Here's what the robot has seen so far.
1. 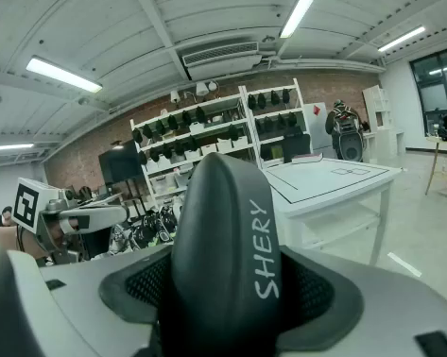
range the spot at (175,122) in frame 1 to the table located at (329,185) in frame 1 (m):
2.28
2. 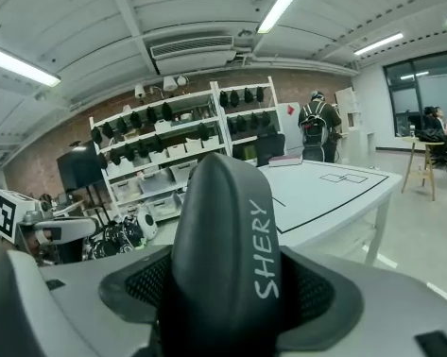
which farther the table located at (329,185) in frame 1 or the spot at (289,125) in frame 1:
spot at (289,125) in frame 1
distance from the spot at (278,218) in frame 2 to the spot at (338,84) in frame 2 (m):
5.07
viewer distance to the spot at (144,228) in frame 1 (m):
1.73
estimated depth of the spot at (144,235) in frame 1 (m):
1.61
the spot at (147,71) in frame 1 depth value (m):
2.13
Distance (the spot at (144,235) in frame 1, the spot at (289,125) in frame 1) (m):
2.70
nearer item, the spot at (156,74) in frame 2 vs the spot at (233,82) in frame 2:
spot at (156,74) in frame 2
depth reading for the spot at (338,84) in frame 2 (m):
3.00
